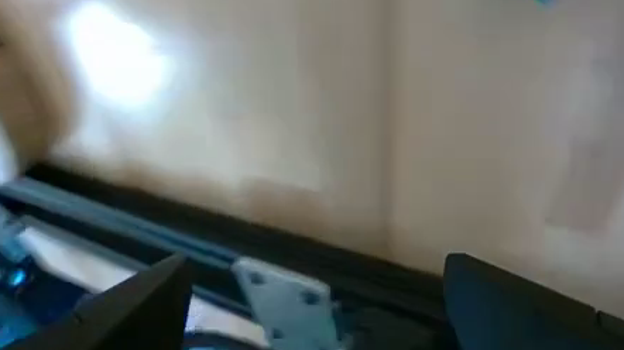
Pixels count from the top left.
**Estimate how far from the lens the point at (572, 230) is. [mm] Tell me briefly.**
The z-distance from the camera to the point at (572, 230) is 161 mm.

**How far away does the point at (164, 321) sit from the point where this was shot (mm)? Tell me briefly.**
The point at (164, 321) sits 85 mm from the camera.

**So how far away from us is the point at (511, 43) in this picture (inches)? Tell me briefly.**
The distance from the camera to the point at (511, 43) is 5.1 in.

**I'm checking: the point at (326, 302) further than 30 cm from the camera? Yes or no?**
no

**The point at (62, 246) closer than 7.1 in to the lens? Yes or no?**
no

